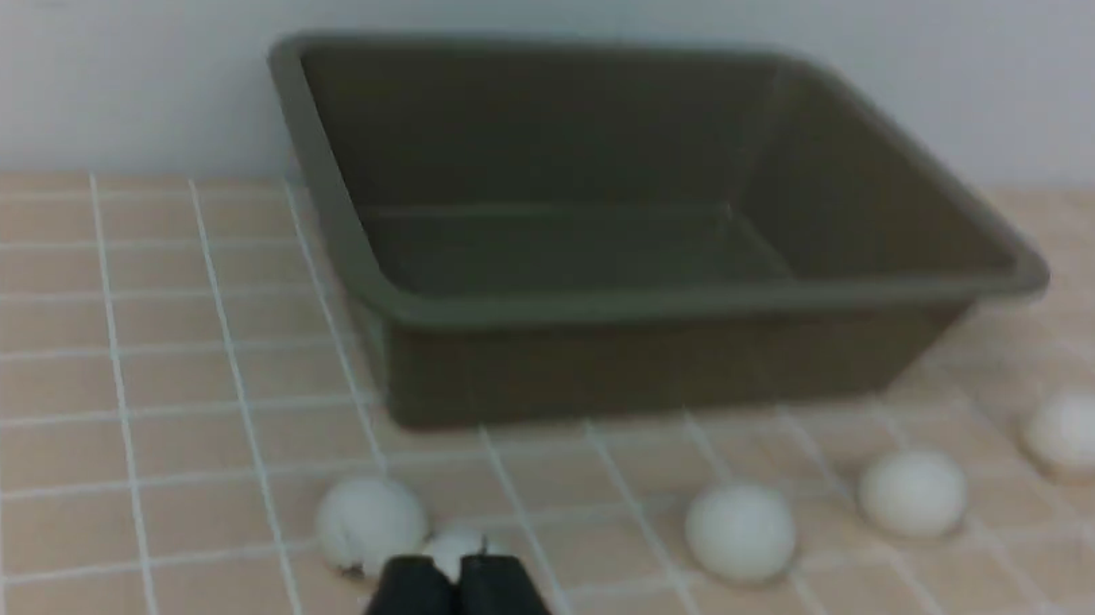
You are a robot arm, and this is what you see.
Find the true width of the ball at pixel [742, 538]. 38 mm
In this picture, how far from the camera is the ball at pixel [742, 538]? 437 mm
